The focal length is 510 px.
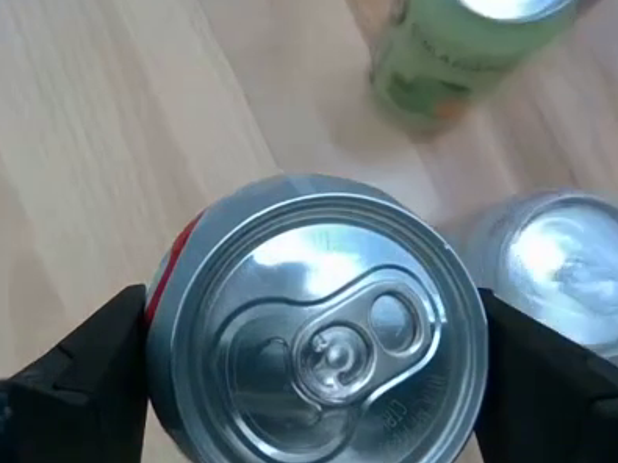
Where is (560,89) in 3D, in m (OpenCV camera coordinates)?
(0.149, -0.084, 0.313)

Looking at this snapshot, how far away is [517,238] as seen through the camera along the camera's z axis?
0.181 metres

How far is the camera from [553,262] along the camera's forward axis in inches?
7.10

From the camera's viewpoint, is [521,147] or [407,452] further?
[521,147]

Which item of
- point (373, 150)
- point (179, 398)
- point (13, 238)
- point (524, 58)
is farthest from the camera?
point (373, 150)

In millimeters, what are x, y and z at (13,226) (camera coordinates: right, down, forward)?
(-149, -3, 241)

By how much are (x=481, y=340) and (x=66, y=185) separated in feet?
0.729

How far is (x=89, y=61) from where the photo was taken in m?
0.251

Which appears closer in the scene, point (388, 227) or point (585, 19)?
point (388, 227)

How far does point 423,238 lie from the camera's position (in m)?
0.093

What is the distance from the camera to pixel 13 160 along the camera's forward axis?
0.244m

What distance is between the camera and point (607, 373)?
0.076 meters

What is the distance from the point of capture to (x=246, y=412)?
0.085 metres

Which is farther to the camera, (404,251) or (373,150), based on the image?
(373,150)

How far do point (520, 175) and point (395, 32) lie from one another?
125mm

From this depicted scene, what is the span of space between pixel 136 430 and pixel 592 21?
13.93 inches

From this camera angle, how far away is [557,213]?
183mm

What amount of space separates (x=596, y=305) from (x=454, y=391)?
11.5cm

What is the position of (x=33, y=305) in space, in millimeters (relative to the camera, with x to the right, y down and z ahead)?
(-137, 37, 238)

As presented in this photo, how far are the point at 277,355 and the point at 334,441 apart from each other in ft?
0.058

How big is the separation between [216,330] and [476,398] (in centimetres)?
4.5

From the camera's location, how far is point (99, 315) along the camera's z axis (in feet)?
0.264

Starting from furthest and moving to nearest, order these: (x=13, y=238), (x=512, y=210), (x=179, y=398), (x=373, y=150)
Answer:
(x=373, y=150), (x=13, y=238), (x=512, y=210), (x=179, y=398)
